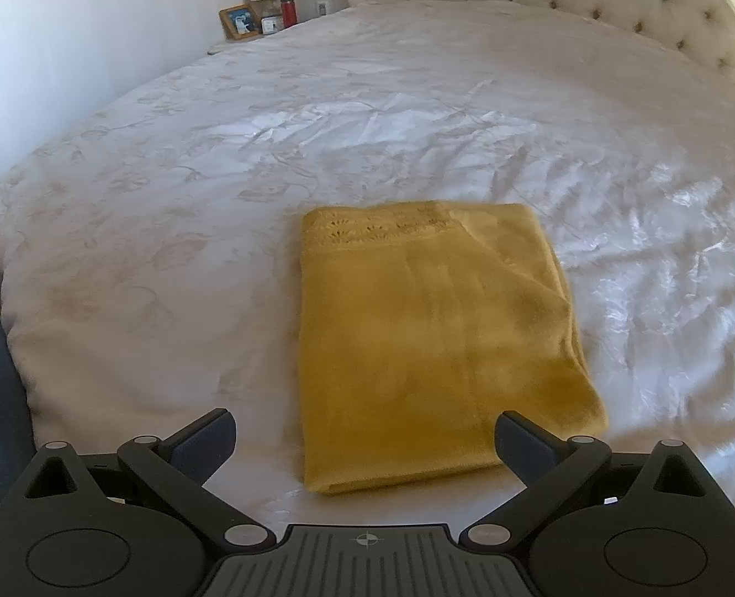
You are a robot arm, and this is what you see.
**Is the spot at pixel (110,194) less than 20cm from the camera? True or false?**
False

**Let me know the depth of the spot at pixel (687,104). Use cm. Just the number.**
61.3

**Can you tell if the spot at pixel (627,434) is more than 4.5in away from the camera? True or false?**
True

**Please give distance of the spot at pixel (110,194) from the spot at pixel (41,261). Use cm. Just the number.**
12.9

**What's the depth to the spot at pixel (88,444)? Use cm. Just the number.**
22.2

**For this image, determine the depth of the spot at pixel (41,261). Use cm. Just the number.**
36.0

